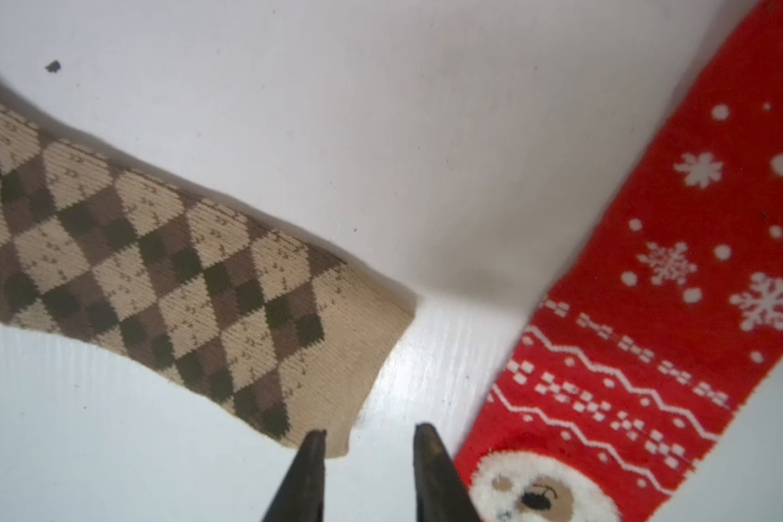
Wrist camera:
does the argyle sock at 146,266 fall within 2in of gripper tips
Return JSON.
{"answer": false}
